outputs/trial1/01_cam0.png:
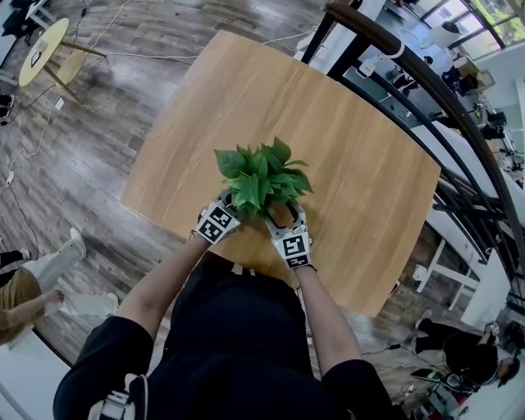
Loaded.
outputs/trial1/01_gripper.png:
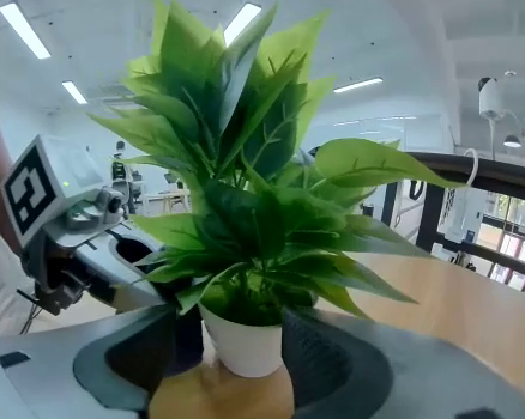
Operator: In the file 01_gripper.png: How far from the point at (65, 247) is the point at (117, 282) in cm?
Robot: roughly 5.3 centimeters
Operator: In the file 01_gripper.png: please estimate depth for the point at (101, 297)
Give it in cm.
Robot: roughly 10.4 centimeters
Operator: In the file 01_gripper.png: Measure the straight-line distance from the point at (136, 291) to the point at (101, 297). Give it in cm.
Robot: roughly 3.8 centimeters
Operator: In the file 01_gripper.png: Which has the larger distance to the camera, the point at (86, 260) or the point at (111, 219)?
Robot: the point at (111, 219)
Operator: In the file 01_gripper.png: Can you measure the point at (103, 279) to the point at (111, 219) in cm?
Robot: roughly 7.7 centimeters
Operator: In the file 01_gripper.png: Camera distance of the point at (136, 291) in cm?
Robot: roughly 11.2 centimeters
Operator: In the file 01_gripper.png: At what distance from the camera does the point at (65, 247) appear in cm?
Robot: roughly 8.8 centimeters
